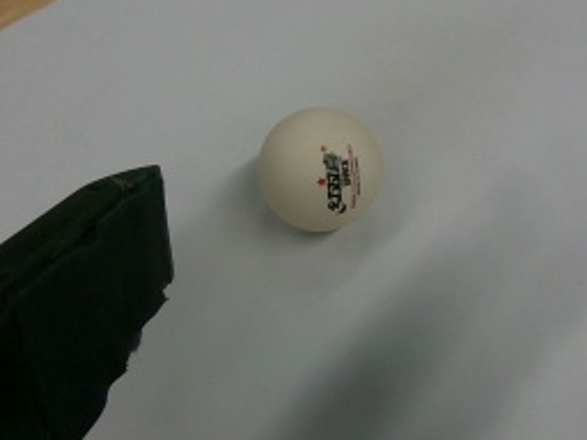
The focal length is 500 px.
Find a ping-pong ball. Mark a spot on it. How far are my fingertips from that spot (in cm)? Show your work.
Where the fingertips would meet: pixel (407, 203), depth ≈ 11.4 cm
Ping-pong ball: pixel (322, 168), depth ≈ 14.6 cm
Forward = object depth − fingertip depth = 14.6 − 11.4 = 3.2 cm
Right of the fingertips ≈ -2.2 cm
Down from the fingertips ≈ -0.8 cm
Total distance = √(forward² + right² + down²) = √(3.2² + (-2.2)² + (-0.8)²) = 4.0 cm
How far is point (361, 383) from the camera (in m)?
0.152
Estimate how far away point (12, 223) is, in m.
0.174
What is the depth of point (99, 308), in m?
0.069
